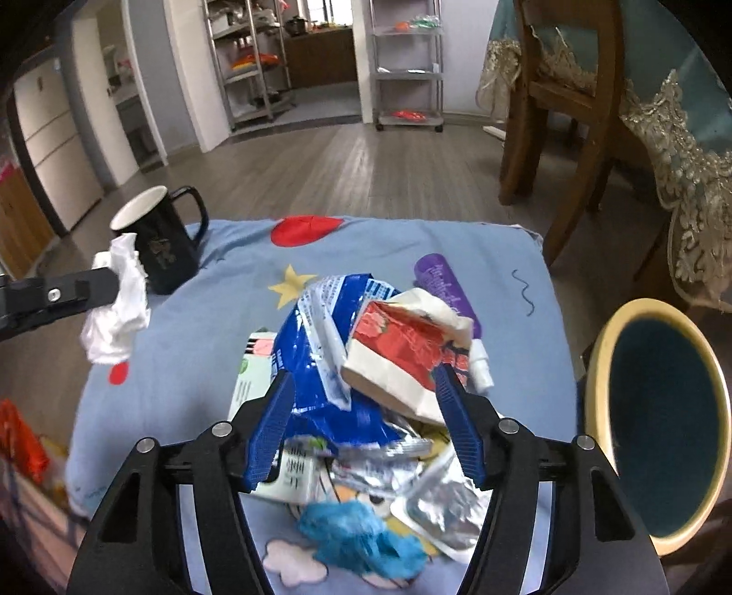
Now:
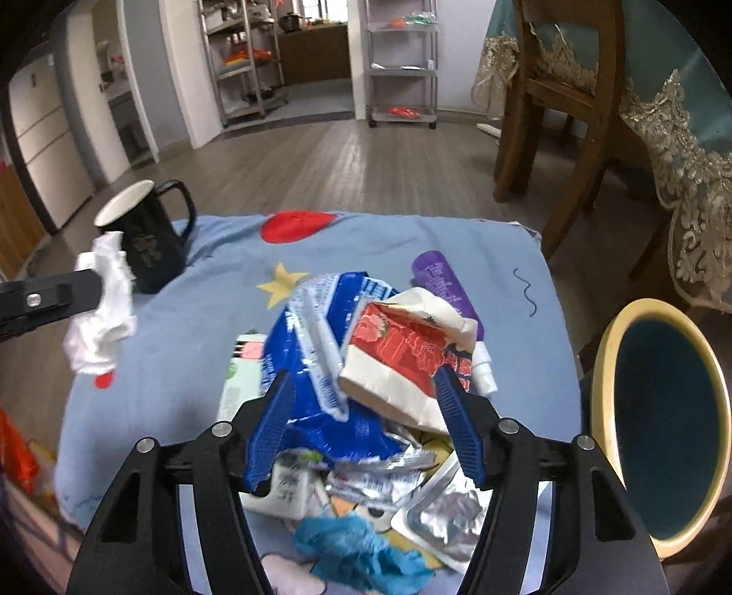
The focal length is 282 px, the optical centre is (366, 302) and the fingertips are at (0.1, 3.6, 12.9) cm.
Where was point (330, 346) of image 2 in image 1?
[335, 341]
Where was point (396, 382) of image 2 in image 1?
[395, 374]
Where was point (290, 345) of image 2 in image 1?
[298, 341]
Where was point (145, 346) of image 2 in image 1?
[159, 342]
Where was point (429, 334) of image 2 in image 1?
[427, 331]
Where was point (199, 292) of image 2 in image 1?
[211, 293]
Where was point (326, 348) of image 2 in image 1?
[332, 344]
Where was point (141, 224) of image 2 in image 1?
[155, 227]
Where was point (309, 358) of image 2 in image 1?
[317, 353]
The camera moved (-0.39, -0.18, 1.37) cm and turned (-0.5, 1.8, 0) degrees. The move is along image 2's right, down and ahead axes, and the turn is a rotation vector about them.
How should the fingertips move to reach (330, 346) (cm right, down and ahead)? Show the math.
In image 1: (335, 341)
Lens distortion: small
Without the rotation = (335, 341) rotated by (0.5, -1.8, 0) degrees = (326, 339)
Shift in y = 339 - 346 = -7 px, too small to triangulate
Depth ≈ 15.2 cm
Right of the camera = (x - centre x) · depth / focal length = (330 - 366) · 15.2 / 282 = -1.9 cm
Down from the camera = (y - centre y) · depth / focal length = (346 - 302) · 15.2 / 282 = 2.4 cm
Offset = (right, down, depth) - fingertips = (-1.9, 2.4, 15.2) - (0.1, 3.6, 12.9) = (-2.0, -1.2, 2.3) cm
If I closed now, would that point be between the fingertips? no
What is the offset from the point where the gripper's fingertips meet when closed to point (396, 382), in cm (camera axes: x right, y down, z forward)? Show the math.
In image 1: (395, 374)
Lens distortion: small
Without the rotation = (395, 374) rotated by (0.5, -1.8, 0) degrees = (386, 371)
Shift in y = 371 - 382 = -11 px
Pixels from centre = 371 - 302 = 69 px
Depth = (focal length · move down - pixels from centre · move ahead) / shift = (282 · (-0.18) - 69 · 1.37) / (-11) = (-50.76 - 94.53) / (-11) = -145.29 / (-11) = 13.2 cm
Right of the camera ≈ 1.4 cm
Down from the camera ≈ 3.9 cm
Offset = (right, down, depth) - fingertips = (1.4, 3.9, 13.2) - (0.1, 3.6, 12.9) = (1.3, 0.3, 0.3) cm
If I closed now, would that point be between the fingertips? yes
